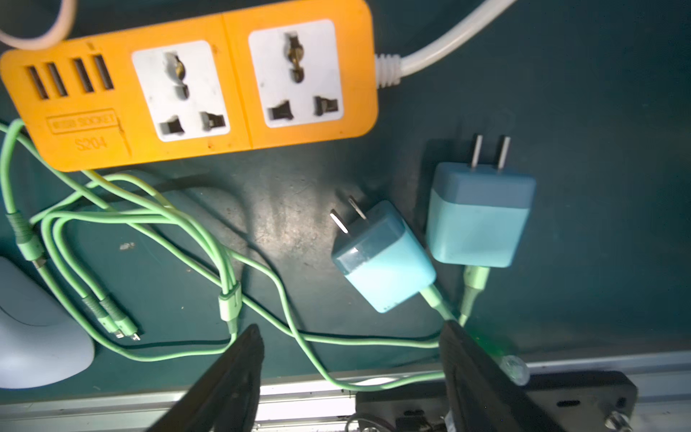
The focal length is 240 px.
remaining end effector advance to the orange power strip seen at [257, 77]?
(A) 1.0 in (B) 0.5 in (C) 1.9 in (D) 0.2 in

(C)

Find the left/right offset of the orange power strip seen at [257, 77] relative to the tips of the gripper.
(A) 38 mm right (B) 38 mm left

(B)

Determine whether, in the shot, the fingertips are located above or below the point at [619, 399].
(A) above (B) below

(A)

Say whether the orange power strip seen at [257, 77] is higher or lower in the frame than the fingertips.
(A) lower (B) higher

(B)

